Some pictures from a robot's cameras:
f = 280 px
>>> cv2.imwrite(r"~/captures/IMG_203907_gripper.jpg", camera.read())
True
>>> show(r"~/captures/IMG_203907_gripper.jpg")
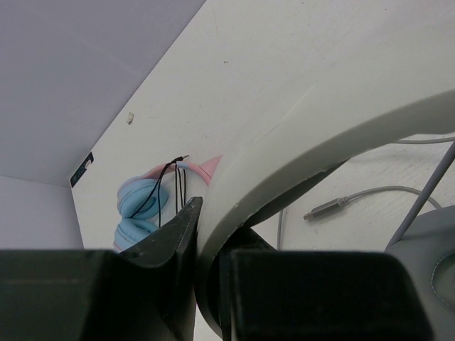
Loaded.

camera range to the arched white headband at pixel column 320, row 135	6 cm.
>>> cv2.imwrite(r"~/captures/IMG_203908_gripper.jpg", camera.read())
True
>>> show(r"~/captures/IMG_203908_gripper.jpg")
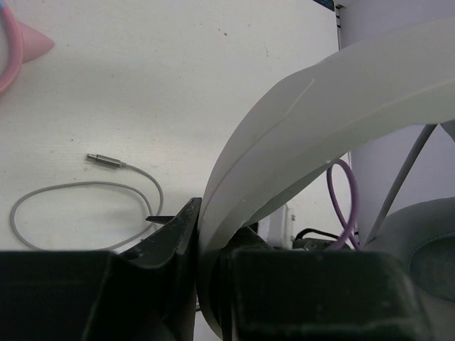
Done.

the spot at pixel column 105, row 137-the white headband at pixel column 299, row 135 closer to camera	The white headband at pixel column 299, row 135.
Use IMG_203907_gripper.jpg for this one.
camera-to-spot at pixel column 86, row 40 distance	53 cm.
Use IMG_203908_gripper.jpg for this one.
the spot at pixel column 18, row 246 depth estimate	35 cm.
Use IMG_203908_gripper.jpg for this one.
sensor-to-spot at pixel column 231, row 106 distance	55 cm.
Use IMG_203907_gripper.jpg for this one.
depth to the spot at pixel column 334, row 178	34 cm.
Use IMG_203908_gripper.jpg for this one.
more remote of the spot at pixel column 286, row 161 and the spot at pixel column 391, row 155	The spot at pixel column 391, row 155.
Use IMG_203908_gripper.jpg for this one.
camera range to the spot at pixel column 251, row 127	9 cm.
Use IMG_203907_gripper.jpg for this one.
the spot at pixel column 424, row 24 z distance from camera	32 cm.
